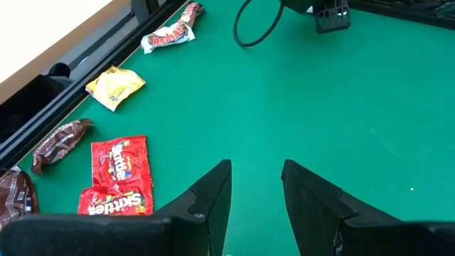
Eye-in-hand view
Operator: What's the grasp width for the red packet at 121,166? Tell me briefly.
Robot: Best guess: 2.8 inches.
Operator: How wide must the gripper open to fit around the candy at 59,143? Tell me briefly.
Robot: Close to 1.2 inches.
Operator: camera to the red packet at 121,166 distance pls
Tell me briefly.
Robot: Roughly 11.6 inches.
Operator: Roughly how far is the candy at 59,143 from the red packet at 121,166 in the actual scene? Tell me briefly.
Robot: roughly 3.5 inches
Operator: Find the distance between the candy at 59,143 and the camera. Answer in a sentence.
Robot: The candy at 59,143 sits about 11.8 inches away.
